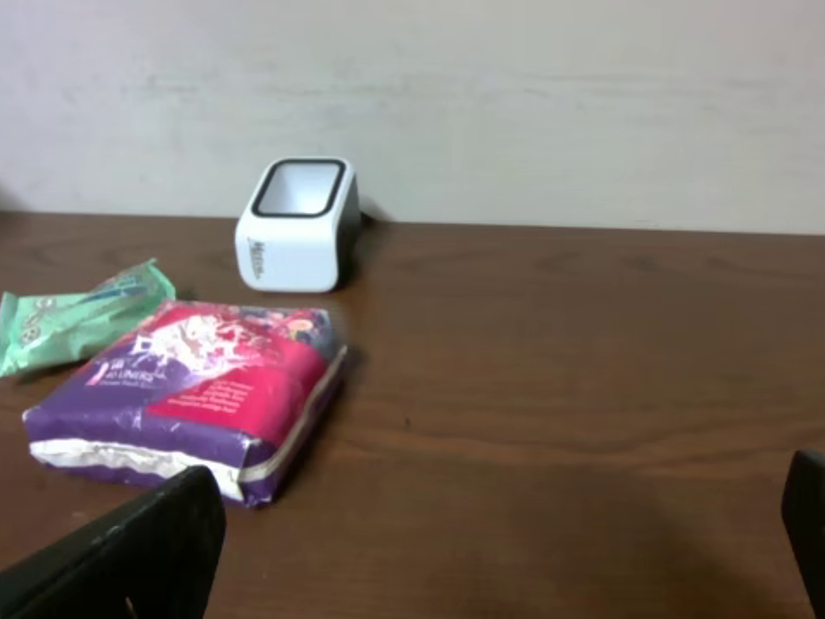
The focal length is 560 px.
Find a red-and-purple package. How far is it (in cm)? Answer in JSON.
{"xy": [205, 392], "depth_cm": 28.8}
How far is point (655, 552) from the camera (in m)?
0.27
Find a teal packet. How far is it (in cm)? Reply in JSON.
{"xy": [55, 327], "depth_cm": 38.3}
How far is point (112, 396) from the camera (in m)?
0.29
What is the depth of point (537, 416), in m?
0.35
